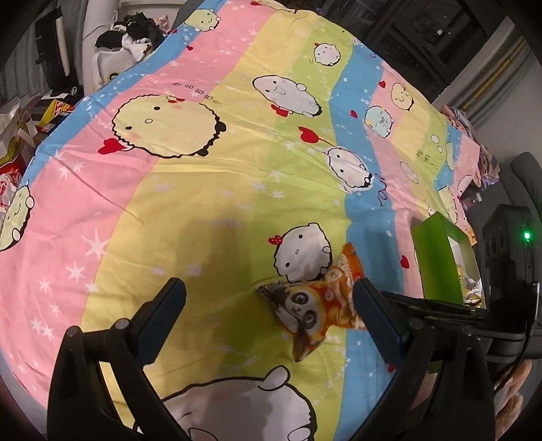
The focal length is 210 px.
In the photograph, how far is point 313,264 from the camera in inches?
8.20

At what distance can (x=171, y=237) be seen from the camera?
163 mm

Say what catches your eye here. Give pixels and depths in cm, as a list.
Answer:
- pastel striped cartoon bedsheet [169,204]: 17.3 cm
- open green cardboard box [436,257]: 25.4 cm

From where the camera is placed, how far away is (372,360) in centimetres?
17.1

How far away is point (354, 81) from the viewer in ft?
1.440

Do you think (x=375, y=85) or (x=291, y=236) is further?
(x=375, y=85)

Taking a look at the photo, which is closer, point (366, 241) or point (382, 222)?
point (366, 241)

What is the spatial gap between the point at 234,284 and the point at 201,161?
13.5 cm

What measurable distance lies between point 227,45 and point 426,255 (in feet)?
1.943

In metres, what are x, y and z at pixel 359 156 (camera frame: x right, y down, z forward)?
(0.173, -0.130, 0.370)

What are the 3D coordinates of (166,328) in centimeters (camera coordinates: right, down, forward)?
(-5.0, 5.1, 8.0)

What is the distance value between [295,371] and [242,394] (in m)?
0.049

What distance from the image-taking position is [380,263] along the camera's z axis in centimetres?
25.2

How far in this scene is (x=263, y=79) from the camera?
0.375 m

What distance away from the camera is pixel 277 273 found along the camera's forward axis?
0.614ft

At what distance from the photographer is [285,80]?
40.6cm
